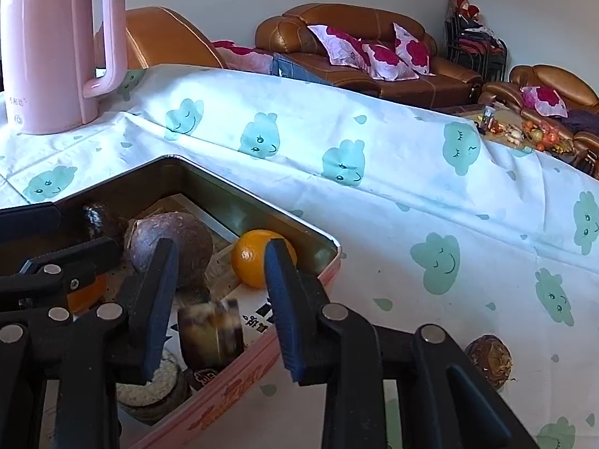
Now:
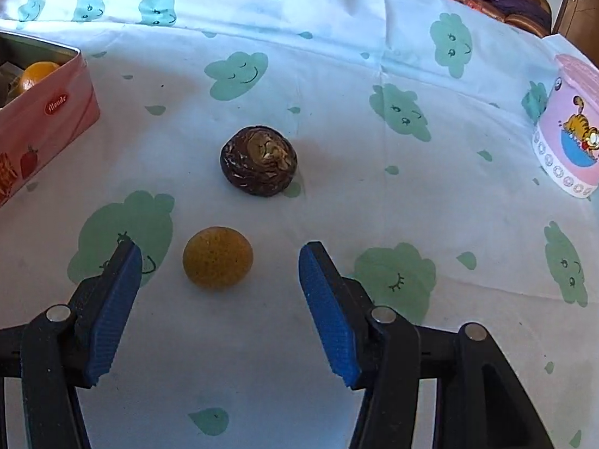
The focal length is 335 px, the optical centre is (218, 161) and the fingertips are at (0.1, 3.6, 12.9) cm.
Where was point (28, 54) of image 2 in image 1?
[218, 198]
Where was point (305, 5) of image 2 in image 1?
[486, 186]
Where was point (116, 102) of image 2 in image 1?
[344, 290]
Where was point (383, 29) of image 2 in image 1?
[542, 214]
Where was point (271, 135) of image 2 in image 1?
[501, 347]
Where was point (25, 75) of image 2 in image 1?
[243, 243]
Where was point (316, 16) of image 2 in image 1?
[495, 199]
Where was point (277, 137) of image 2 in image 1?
[503, 347]
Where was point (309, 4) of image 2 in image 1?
[490, 186]
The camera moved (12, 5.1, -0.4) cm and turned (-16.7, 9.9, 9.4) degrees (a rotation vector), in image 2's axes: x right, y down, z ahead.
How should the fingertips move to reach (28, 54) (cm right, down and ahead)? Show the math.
Same point in image 1: (218, 198)
Lens distortion: too large to triangulate
Depth by eye ≈ 23.1 cm
Right of the camera ≈ -15.5 cm
Down from the camera ≈ -8.7 cm
From the fingertips = (right, down, depth) - fingertips = (-15.5, -8.7, 23.1) - (0.1, 3.6, 12.9) = (-15.6, -12.3, 10.2) cm
Would closing now pinch that exact spot? no
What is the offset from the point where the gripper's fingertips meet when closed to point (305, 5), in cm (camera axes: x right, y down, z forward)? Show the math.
Same point in image 1: (486, 186)
Lens distortion: too large to triangulate
Depth by eye ≈ 26.9 cm
Right of the camera ≈ 7.8 cm
Down from the camera ≈ -14.0 cm
From the fingertips = (right, down, depth) - fingertips = (7.8, -14.0, 26.9) - (0.1, 3.6, 12.9) = (7.7, -17.6, 14.0) cm
Would closing now pinch that exact spot? no
